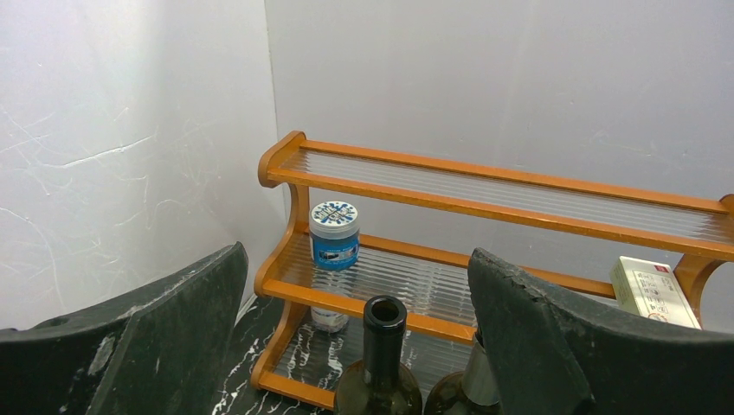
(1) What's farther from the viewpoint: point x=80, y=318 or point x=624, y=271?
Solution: point x=624, y=271
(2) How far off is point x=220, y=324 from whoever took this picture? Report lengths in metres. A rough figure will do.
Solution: 0.12
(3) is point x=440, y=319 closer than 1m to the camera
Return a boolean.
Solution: True
